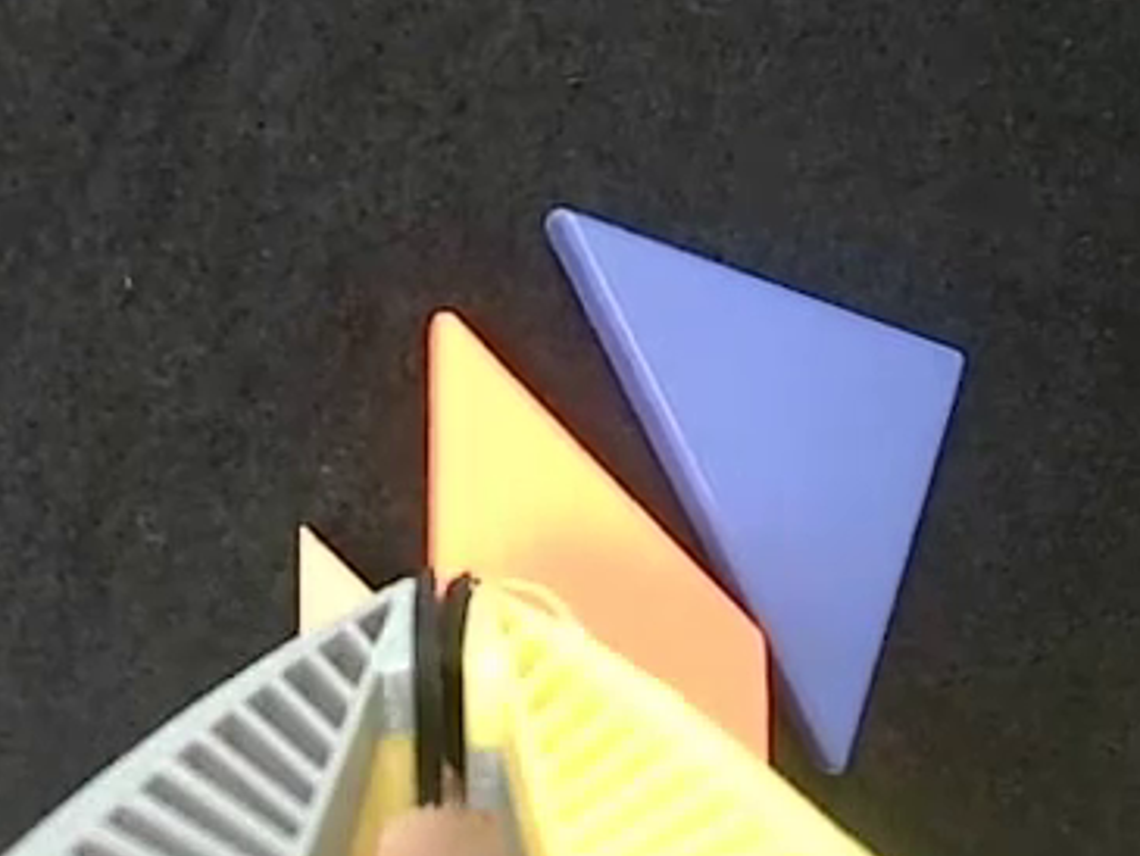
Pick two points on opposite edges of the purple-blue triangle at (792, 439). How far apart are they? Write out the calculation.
Actual size ~ 3.4 cm
Edge pixels: (680, 499), (957, 353)
Size in the image = sqrt((957 - 680)**2 + (499 - 353)**2) = 313 px
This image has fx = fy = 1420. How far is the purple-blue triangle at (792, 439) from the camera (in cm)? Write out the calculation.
Depth = focal length * actual size / size in the image = 1420 * 3.4 / 313 = 15.4 cm
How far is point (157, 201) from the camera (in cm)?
15.3
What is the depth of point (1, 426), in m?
0.149
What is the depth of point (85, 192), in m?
0.152
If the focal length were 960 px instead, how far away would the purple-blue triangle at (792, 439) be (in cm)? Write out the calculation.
Depth = focal length * actual size / size in the image = 960 * 3.4 / 313 = 10.4 cm
